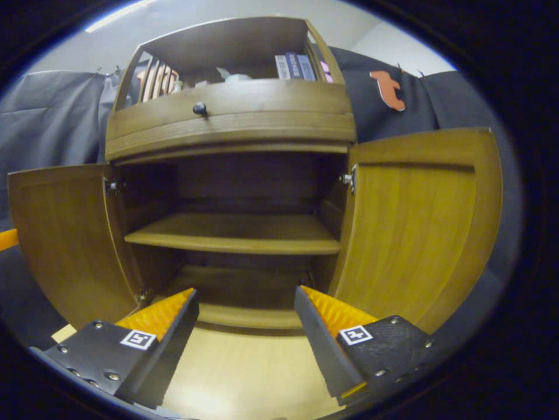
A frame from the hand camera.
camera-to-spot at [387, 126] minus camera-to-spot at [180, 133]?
~37.7 cm
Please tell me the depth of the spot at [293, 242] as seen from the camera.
~37.2 cm
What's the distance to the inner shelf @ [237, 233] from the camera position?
~41.0 cm
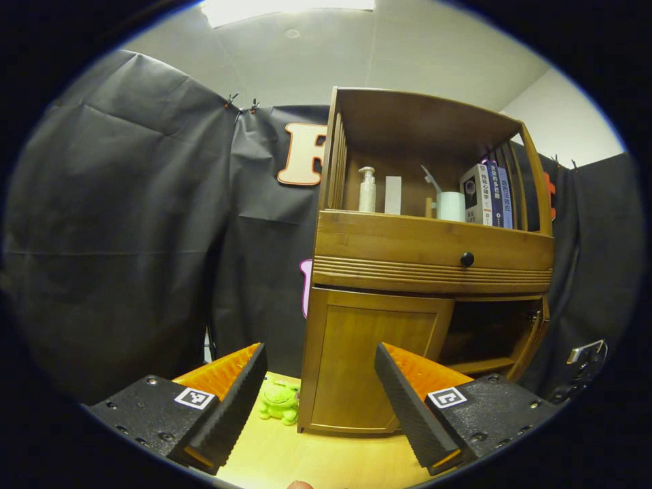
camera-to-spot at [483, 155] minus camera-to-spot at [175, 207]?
~9.1 cm
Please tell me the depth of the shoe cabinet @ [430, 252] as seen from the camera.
~35.1 cm
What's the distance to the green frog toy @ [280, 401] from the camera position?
~60.1 cm
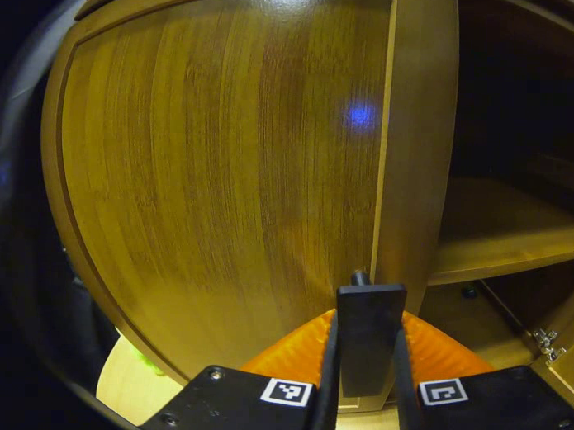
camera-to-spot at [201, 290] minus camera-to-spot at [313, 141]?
~5.6 cm
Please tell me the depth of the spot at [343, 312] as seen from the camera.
~11.6 cm
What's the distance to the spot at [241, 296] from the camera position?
~16.1 cm
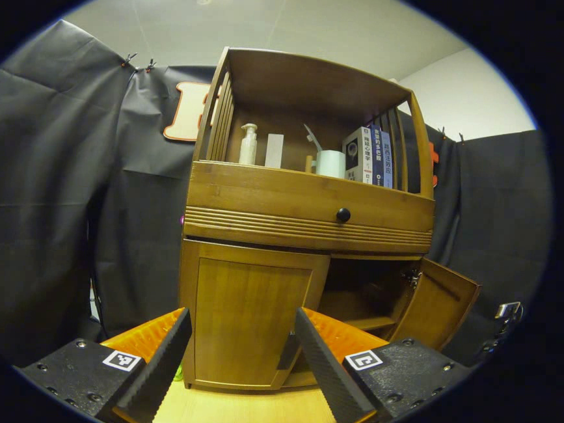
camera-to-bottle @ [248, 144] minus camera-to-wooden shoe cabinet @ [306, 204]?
~24.2 cm
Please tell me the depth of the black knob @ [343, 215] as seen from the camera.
~36.5 cm
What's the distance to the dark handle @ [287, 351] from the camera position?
~36.6 cm
